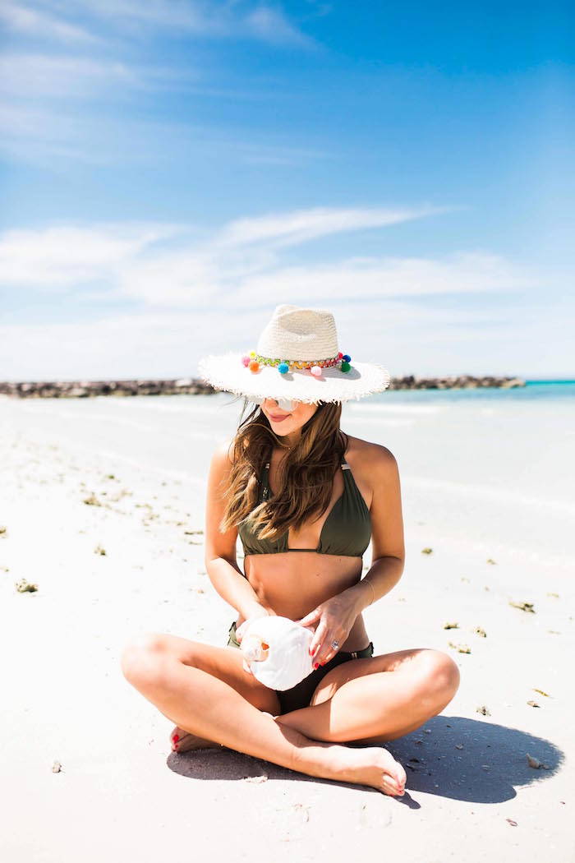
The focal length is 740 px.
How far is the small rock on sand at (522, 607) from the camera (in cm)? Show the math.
Edge pixels: (509, 605), (534, 607)
Physical size ≈ 18.0 cm
Apparent size = √((534 - 509)² + (607 - 605)²) = 25 px
Distance from the camera = focal length · physical size / apparent size = 740 · 18.0 / 25 = 532.8 cm
